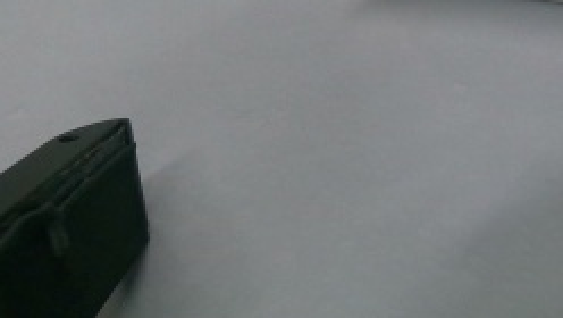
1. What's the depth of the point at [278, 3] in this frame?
4.6 inches
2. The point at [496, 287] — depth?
3.5 inches
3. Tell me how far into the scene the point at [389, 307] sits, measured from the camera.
3.6 inches
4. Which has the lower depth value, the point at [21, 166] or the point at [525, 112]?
The point at [21, 166]
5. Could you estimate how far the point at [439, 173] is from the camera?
3.8 inches
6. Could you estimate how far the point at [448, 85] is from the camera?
4.1 inches
